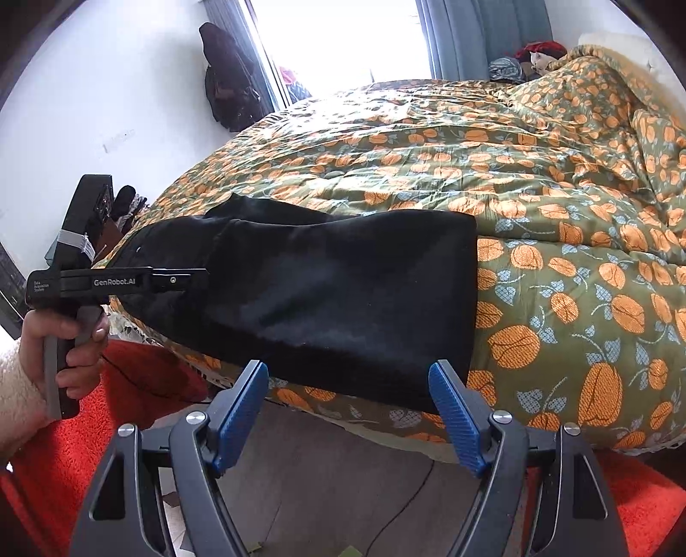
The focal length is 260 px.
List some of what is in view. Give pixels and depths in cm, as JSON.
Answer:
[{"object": "dark bag", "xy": [227, 82], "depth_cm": 174.6}, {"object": "bedspread", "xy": [558, 214], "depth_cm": 21.3}, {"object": "red rug", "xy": [142, 377], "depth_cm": 42.0}]

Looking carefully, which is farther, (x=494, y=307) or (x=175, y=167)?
(x=175, y=167)

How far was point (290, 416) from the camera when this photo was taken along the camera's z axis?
65.0 centimetres

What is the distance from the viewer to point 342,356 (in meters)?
0.179

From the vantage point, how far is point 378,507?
1.455 ft

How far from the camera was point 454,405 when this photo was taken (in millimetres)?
85

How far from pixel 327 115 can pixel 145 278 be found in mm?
1032

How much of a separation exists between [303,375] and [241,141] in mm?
1219

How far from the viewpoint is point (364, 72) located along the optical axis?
6.756 ft

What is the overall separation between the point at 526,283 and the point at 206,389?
2.575ft

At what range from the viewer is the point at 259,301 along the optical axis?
0.787ft

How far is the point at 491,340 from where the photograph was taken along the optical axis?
0.569 feet

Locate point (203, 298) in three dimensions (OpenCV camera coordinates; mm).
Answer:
(-160, 5, 266)

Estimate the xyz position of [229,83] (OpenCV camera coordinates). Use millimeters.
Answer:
(-1136, -2054, 1758)

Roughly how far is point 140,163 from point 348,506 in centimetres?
257.6

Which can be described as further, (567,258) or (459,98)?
(459,98)

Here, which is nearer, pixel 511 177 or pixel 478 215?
pixel 478 215

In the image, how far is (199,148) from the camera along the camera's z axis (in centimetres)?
205.2
